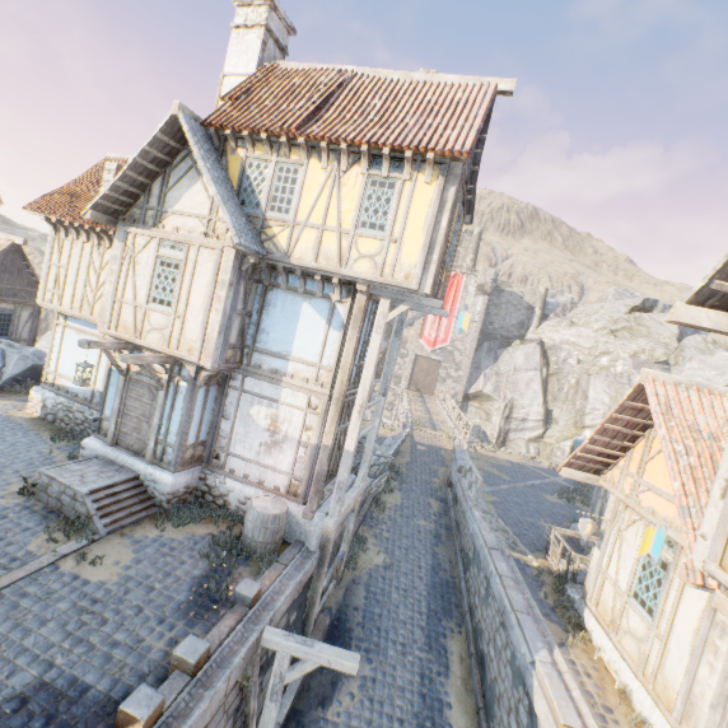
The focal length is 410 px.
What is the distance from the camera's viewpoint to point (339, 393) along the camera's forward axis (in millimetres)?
10239

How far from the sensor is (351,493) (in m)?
12.1

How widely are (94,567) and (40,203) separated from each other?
1217 centimetres

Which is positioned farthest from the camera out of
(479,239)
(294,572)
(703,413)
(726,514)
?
(479,239)

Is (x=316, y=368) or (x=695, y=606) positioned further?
(x=316, y=368)

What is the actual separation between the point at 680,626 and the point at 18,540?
42.4 feet

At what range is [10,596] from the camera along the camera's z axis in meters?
7.02

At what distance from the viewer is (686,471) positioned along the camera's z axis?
726cm

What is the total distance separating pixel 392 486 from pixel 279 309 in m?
12.1

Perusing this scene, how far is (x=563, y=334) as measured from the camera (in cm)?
4359

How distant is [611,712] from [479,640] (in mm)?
4397

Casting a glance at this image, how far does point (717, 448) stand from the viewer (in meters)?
7.54

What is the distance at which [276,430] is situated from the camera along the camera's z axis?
10.9 metres

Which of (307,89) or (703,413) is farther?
(307,89)

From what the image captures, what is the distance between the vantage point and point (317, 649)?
7.41 meters

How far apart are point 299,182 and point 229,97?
3.46 meters

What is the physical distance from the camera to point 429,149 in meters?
8.65

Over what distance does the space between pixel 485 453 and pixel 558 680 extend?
57.5ft

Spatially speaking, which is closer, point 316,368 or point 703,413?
point 703,413

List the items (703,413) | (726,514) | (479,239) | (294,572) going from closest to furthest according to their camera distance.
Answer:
(726,514)
(703,413)
(294,572)
(479,239)

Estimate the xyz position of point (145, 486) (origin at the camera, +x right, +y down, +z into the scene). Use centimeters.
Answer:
(-570, 319, 1063)

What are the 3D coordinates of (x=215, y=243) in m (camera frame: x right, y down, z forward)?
(-3.74, -3.03, 10.07)

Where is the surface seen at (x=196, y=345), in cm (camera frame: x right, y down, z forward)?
(-421, -47, 1012)
